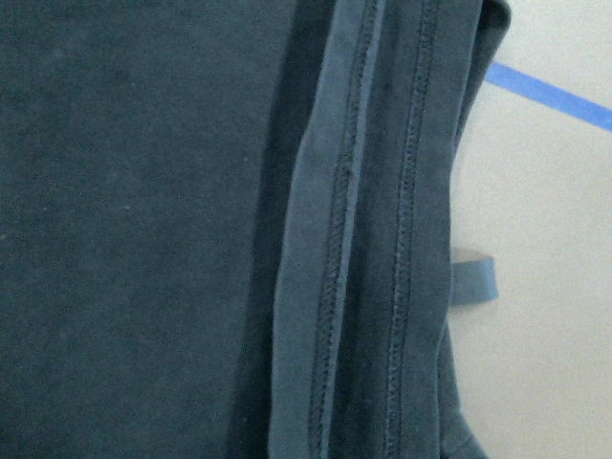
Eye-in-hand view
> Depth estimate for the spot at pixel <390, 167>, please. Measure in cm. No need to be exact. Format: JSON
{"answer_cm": 16}
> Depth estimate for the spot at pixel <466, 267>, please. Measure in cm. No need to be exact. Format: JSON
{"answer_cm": 17}
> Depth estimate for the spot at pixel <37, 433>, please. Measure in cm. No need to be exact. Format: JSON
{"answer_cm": 13}
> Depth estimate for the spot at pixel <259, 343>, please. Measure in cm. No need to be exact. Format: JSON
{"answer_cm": 15}
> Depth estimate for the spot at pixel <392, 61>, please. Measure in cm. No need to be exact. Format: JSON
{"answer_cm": 17}
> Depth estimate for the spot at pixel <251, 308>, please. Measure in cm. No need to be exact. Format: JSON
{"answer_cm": 15}
